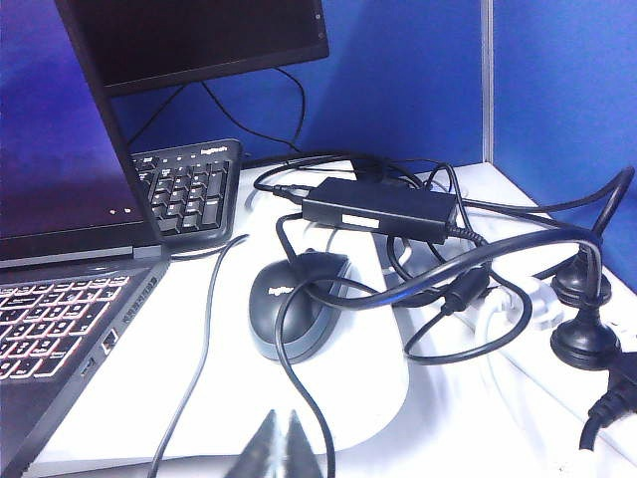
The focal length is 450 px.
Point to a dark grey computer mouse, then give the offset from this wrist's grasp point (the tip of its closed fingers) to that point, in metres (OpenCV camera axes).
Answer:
(296, 304), offset (-0.008, 0.003, 0.174)

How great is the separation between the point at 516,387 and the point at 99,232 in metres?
0.337

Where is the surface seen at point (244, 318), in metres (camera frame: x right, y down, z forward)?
(-0.056, 0.057, 0.318)

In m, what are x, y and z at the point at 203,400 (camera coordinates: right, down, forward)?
(-0.068, 0.092, 0.255)

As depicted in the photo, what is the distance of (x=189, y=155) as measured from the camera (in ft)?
1.655

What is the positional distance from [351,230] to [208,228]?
5.28 inches

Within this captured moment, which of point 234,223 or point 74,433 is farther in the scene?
point 234,223

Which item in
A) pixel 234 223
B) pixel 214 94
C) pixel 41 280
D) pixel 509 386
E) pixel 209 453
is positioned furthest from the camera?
pixel 214 94

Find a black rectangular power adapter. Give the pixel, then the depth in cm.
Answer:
(378, 209), 40.0 cm

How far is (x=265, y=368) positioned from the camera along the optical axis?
0.270 metres

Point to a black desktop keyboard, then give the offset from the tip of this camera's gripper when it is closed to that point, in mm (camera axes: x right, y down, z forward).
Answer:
(190, 190), offset (-128, -85, 368)

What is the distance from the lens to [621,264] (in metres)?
0.380

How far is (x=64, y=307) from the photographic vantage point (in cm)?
32.8

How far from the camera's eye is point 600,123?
0.383 m

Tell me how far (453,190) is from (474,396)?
306 millimetres

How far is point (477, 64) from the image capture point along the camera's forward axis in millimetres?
598

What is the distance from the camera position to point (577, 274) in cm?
32.6

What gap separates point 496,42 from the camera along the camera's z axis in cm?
56.4

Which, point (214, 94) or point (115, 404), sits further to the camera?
point (214, 94)

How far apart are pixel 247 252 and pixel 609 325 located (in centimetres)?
28.3
